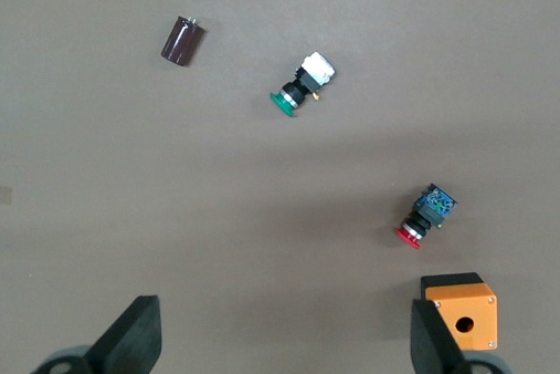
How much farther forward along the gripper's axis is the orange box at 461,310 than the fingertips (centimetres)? approx. 32.2 cm
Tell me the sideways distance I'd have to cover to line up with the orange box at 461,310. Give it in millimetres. right by 184 mm
